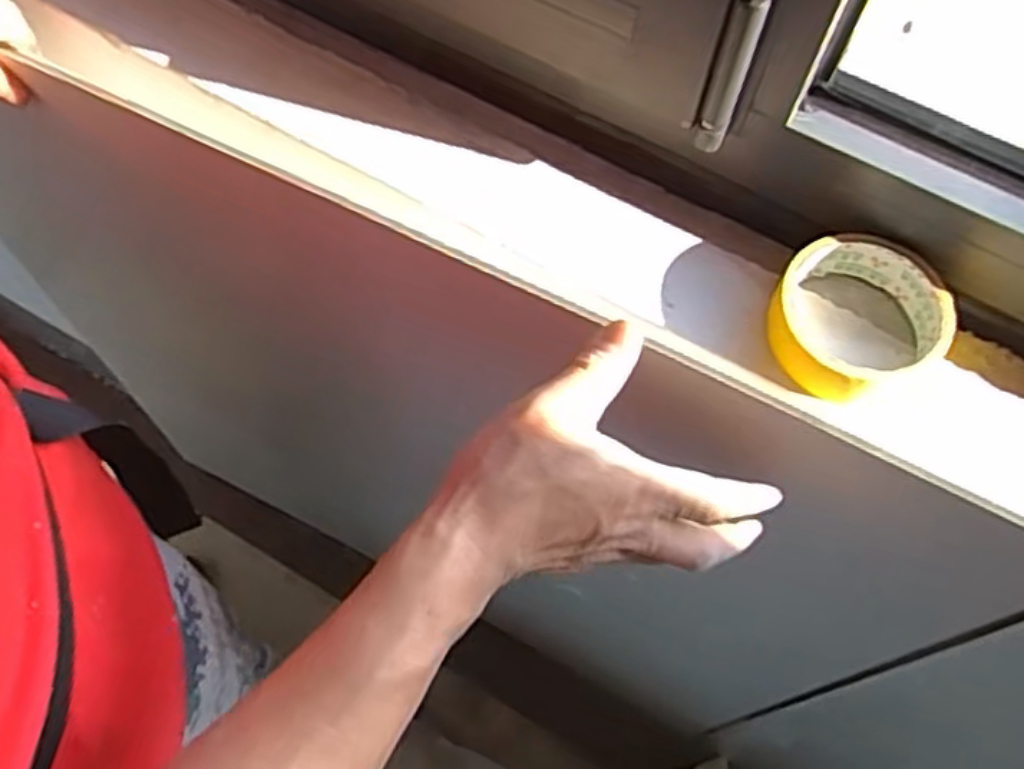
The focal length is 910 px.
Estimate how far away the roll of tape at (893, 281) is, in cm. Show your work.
Edge pixels: (765, 317), (957, 317)
Physical span ≈ 10.1 cm
Span in the image = 957 − 765 = 192 px
Distance from the camera = focal length × physical span / span in the image = 910 × 10.1 / 192 = 47.9 cm
